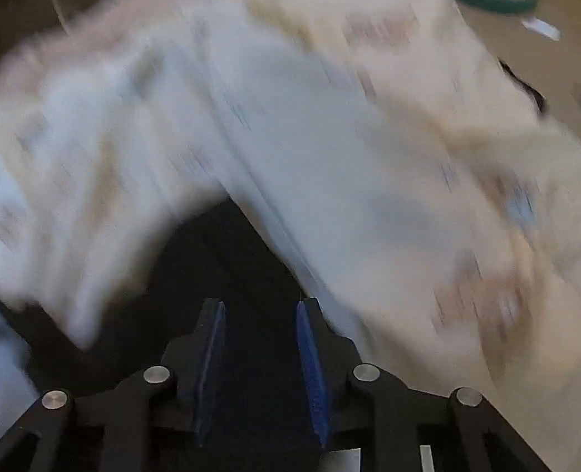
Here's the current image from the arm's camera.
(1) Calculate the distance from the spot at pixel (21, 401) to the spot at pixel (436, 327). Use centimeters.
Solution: Best guess: 32.5 cm.
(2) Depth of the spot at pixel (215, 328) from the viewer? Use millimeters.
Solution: Approximately 96 mm.
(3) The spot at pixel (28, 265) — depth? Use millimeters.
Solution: Roughly 256 mm from the viewpoint.
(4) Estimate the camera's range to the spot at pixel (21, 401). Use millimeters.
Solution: Depth: 205 mm.
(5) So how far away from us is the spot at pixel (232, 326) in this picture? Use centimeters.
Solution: I'd estimate 20.5 cm.
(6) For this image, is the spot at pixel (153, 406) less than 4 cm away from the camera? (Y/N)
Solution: N
